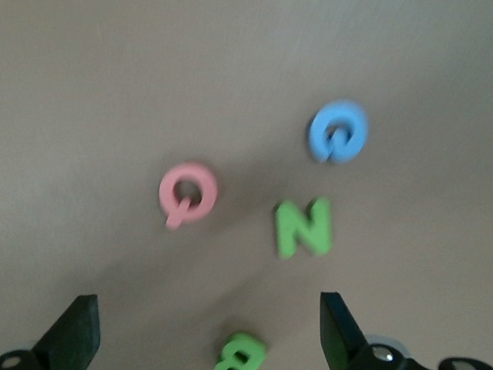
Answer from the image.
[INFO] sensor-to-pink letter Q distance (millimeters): 216
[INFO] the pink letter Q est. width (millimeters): 35
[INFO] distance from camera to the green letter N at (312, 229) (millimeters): 217
